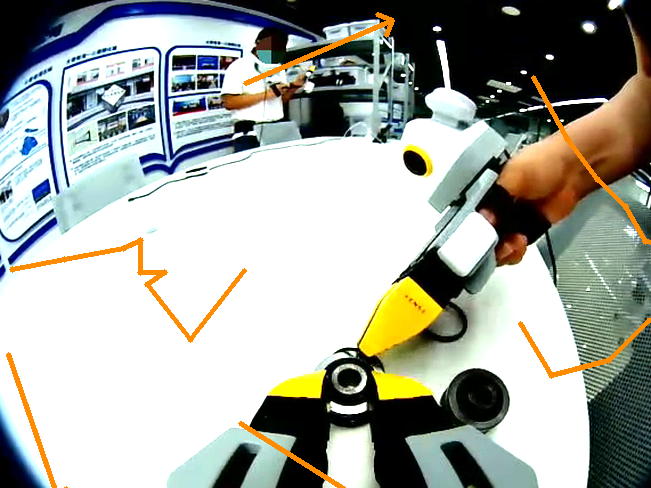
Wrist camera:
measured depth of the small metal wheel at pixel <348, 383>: 10.8 cm.
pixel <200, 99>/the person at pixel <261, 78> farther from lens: Pixel <200, 99>.
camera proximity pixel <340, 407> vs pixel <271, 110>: Pixel <340, 407>.
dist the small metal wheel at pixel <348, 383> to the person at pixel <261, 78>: 173.0 cm.
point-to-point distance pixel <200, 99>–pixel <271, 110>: 106.6 cm.
